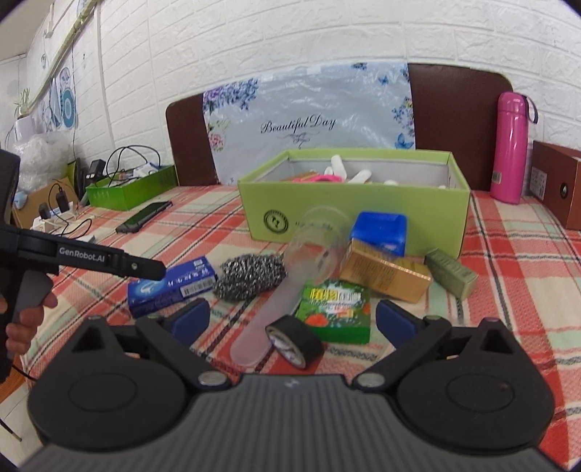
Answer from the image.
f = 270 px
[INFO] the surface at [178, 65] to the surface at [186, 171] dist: 32.0 cm.
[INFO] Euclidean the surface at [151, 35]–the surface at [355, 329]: 92.2 cm.
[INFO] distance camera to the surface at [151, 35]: 57.7 cm.
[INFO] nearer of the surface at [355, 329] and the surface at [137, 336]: The surface at [137, 336].
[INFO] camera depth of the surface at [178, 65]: 59.9 cm.
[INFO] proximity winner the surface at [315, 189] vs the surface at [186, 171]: The surface at [315, 189].
